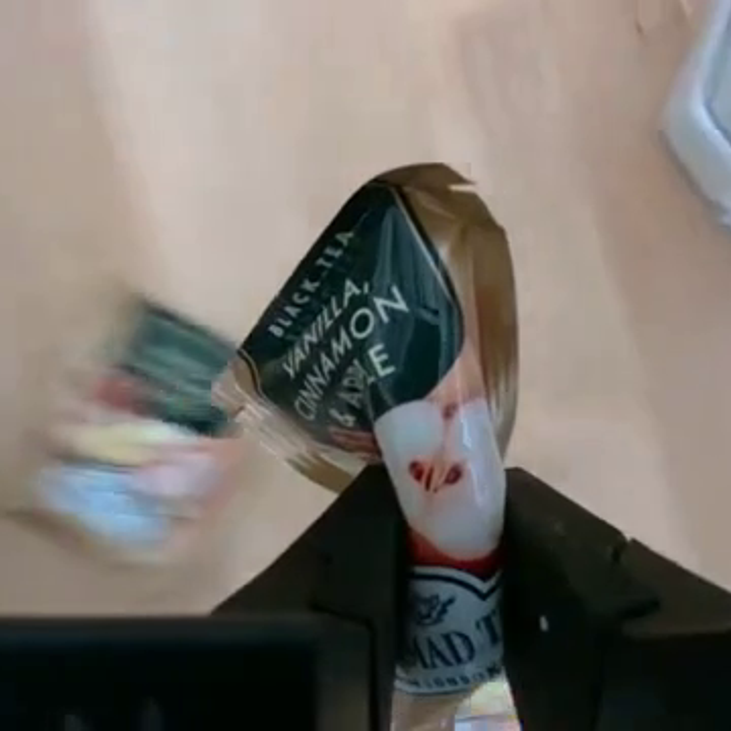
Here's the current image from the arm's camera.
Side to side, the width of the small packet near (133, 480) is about 55 mm.
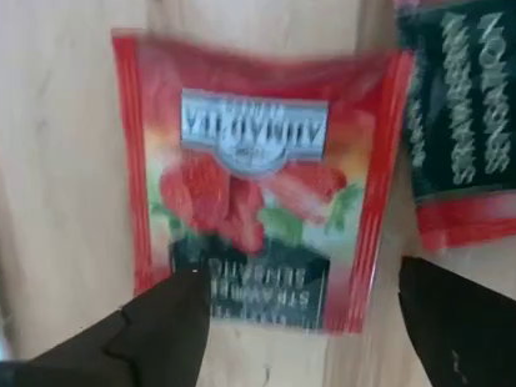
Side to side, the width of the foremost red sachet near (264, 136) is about 55 mm.
